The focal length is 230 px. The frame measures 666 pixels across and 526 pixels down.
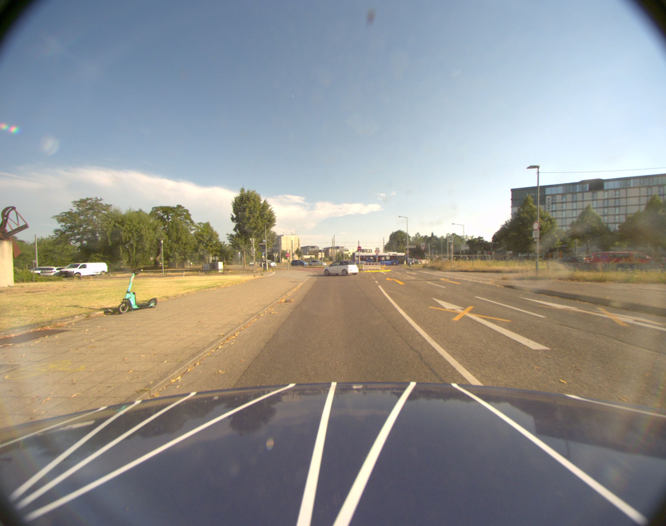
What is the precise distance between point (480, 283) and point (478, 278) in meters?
5.81

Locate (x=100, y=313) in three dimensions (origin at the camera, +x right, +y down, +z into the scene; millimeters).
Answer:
(-6753, 1381, 6760)

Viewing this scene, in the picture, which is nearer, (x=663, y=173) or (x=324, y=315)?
(x=324, y=315)

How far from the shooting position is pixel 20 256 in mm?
13145

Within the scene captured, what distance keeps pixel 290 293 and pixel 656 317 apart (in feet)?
38.3

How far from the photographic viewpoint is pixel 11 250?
1261 cm

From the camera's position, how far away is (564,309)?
694cm

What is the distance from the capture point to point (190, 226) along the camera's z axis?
5481 cm

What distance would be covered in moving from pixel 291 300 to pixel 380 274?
14737 mm

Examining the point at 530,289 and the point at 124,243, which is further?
the point at 124,243

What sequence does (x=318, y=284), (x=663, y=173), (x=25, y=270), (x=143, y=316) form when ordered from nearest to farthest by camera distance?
(x=143, y=316), (x=318, y=284), (x=25, y=270), (x=663, y=173)

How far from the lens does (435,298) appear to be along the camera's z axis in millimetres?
9088

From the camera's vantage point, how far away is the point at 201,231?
53.3 meters

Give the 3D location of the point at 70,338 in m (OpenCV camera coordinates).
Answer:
(-5.63, 1.55, 5.00)

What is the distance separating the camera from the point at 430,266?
33.3 m

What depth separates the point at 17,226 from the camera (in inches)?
488

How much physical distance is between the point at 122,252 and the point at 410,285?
4638cm

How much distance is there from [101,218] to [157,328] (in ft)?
149

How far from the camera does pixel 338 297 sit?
10545 mm

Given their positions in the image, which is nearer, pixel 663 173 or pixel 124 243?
pixel 124 243

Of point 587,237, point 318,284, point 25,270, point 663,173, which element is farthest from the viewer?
point 663,173

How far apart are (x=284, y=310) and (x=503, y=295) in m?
8.79

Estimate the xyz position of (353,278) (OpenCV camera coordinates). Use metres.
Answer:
(1.59, 1.07, 19.35)
